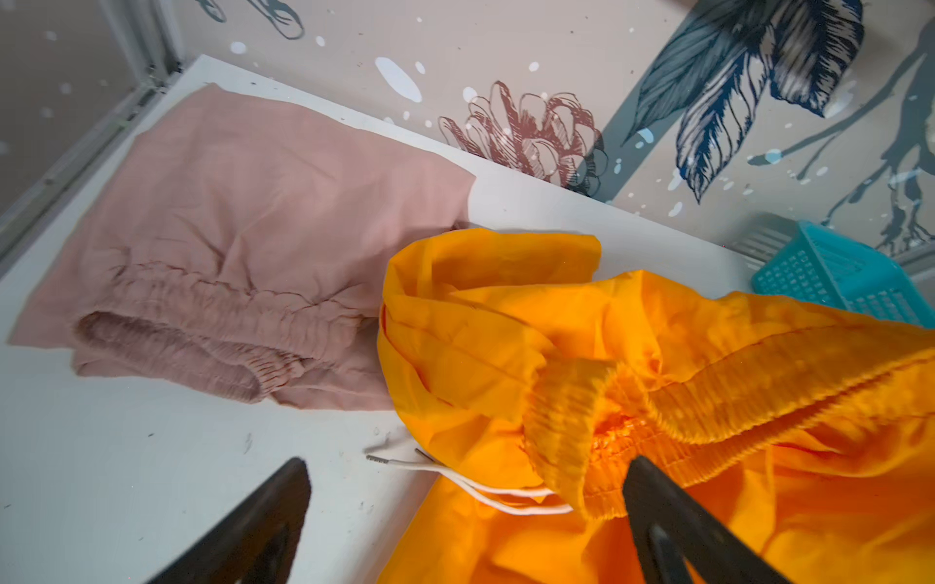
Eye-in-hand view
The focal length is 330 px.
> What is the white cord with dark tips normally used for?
It is normally used as a drawstring to tighten a garment.
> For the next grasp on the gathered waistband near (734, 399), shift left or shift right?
right
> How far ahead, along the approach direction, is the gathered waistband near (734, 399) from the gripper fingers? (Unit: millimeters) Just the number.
76
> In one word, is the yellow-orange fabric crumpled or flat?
Crumpled
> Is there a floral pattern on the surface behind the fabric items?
Yes, there is a flower design.
